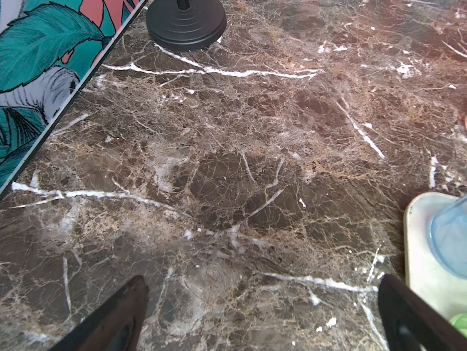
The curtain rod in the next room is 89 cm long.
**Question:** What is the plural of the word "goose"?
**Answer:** Geese

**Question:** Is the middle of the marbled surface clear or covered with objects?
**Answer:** Clear

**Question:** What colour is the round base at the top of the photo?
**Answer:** The round base is black.

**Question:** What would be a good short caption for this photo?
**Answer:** Brown marbled surface with items around the edges

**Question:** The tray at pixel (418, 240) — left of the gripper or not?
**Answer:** Nope.

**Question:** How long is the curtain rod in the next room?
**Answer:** 89 cm

